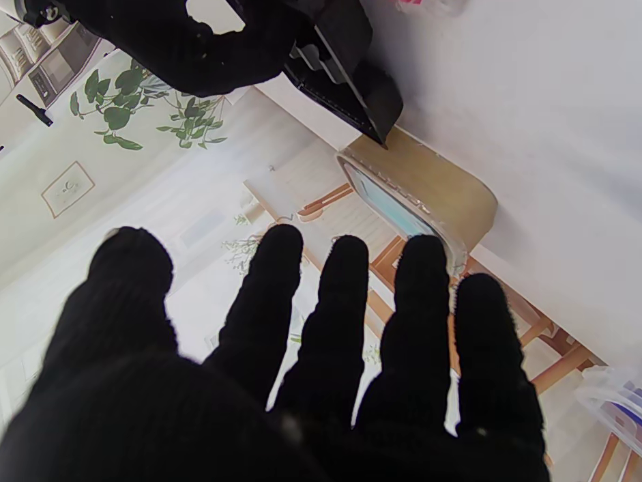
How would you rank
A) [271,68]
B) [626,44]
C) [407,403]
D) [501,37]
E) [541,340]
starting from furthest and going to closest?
[541,340] → [271,68] → [501,37] → [626,44] → [407,403]

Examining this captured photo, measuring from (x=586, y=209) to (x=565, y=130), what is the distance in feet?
0.212

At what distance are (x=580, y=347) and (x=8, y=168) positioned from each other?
1297 millimetres

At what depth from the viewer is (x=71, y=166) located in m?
0.908

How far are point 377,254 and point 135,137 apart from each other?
2.193 ft

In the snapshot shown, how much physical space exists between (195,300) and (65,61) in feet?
5.114

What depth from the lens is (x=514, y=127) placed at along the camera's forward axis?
23.3 cm

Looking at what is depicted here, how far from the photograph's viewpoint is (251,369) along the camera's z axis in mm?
102

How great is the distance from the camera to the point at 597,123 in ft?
0.607

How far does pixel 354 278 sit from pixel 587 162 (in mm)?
163

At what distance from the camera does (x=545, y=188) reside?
0.842 ft

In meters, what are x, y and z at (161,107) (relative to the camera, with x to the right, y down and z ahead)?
(-0.398, -0.332, 0.900)

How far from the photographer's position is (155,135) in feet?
2.871

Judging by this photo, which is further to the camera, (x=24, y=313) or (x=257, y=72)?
(x=24, y=313)

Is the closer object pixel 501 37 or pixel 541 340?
pixel 501 37

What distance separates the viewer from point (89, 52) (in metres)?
1.485

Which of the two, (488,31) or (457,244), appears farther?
(457,244)

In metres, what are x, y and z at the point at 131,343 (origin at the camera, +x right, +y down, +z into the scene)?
(-0.036, 0.019, 0.068)

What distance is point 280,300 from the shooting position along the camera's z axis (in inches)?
4.85

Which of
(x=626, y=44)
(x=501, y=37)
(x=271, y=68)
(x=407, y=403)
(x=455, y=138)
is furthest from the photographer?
(x=455, y=138)

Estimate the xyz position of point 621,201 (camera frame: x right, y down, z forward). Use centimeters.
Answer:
(16.5, -2.2, 21.3)

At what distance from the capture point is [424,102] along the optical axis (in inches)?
11.22

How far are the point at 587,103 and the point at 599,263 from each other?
0.144m
